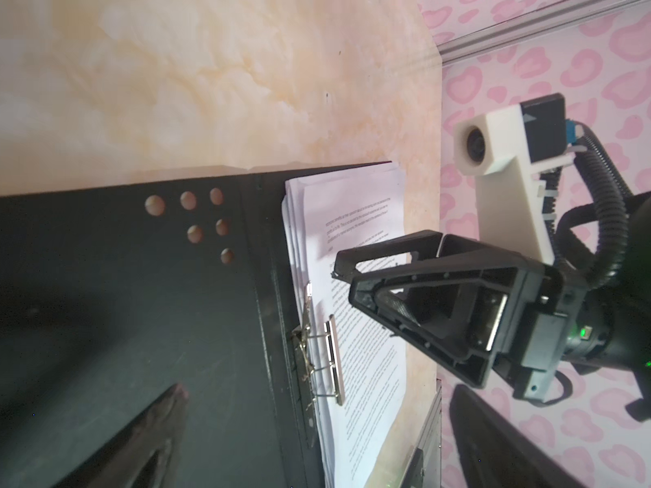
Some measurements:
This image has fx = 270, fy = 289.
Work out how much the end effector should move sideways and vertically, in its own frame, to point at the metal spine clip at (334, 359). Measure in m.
right: 0.015 / down: 0.082
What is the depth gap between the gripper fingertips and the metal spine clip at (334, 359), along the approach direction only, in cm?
9.1
